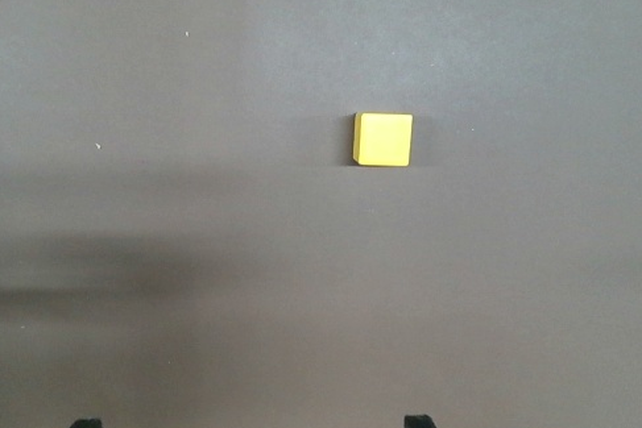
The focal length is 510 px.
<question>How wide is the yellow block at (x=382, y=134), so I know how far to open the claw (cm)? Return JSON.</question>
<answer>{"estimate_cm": 5.4}</answer>
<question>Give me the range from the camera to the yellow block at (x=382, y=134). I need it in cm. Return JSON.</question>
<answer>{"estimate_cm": 50.0}</answer>
